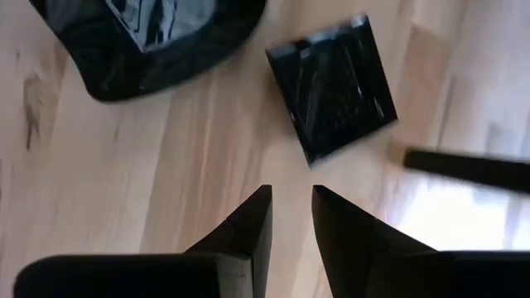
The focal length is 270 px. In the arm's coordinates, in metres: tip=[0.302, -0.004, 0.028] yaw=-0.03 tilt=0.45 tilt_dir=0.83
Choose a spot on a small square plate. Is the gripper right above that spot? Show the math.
Small square plate: at (336, 87)
Going straight down, the gripper lands at: (266, 180)
Gap right in the image ≈ 0.036 m
Gap up in the image ≈ 0.051 m
Image right, in the arm's axes = (cos(yaw), sin(yaw)) = (cos(-0.03), sin(-0.03)) = (1.000, -0.030)
Image up, in the arm's axes = (-sin(yaw), cos(yaw)) = (0.030, 1.000)
Move = gap right × image right + gap up × image up = 0.036 × (1.000, -0.030) + 0.051 × (0.030, 1.000) = (0.038, 0.050) m
Goal = tip + move = (0.302, -0.004) + (0.038, 0.050) = (0.340, 0.046) m
Length of the move = √(0.038² + 0.050²) = 0.063 m
Lined up (within 0.02 m)? 0.063 ≥ 0.02, so no
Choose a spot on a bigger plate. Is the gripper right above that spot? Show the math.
Bigger plate: at (146, 41)
Going straight down, the gripper lands at: (266, 180)
Gap right in the image ≈ -0.059 m
Gap up in the image ≈ 0.065 m
Image right, in the arm's axes = (cos(yaw), sin(yaw)) = (cos(-0.03), sin(-0.03)) = (1.000, -0.030)
Image up, in the arm's axes = (-sin(yaw), cos(yaw)) = (0.030, 1.000)
Move = gap right × image right + gap up × image up = -0.059 × (1.000, -0.030) + 0.065 × (0.030, 1.000) = (-0.057, 0.067) m
Goal = tip + move = (0.302, -0.004) + (-0.057, 0.067) = (0.245, 0.063) m
Length of the move = √((-0.057)² + 0.067²) = 0.088 m
Lined up (within 0.02 m)? 0.088 ≥ 0.02, so no
